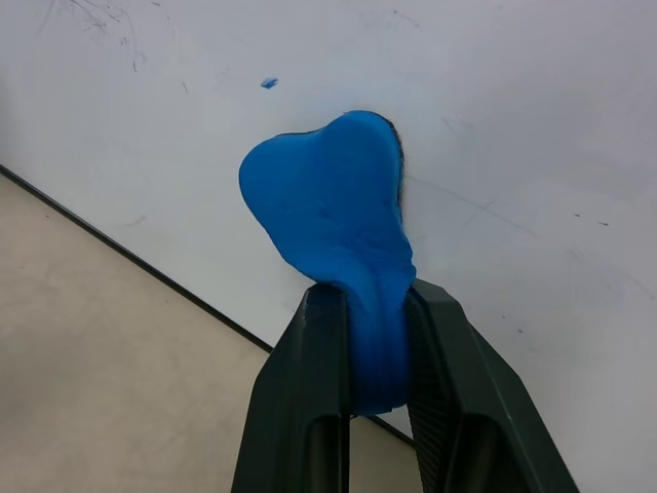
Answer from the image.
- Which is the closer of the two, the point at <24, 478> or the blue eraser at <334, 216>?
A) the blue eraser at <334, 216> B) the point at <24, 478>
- A
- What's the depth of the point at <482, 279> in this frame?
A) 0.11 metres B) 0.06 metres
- A
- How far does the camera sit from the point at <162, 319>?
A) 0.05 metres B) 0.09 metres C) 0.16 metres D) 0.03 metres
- C
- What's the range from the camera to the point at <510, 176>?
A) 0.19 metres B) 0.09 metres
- B
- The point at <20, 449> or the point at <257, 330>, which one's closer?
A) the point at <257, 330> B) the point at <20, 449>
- B
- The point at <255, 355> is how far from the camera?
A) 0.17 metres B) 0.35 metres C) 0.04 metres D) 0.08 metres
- A
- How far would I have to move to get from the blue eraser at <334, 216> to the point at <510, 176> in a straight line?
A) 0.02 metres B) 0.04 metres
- B
